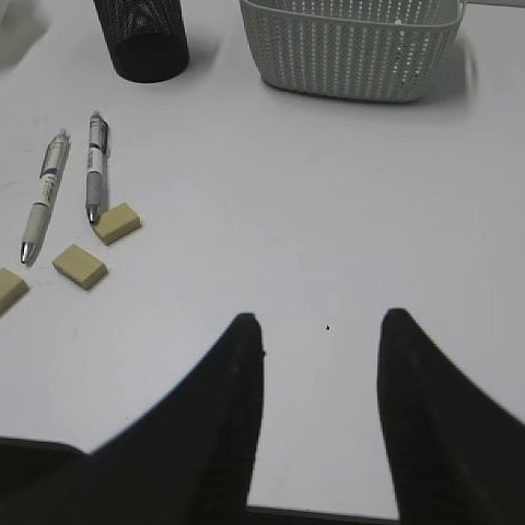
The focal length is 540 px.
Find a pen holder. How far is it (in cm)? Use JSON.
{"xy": [143, 30], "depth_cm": 48.8}
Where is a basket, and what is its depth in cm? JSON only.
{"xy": [364, 49], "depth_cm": 46.6}
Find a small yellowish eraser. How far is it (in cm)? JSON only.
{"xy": [4, 289], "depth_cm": 36.4}
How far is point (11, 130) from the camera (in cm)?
47.1
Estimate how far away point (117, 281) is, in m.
0.383
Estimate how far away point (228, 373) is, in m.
0.090
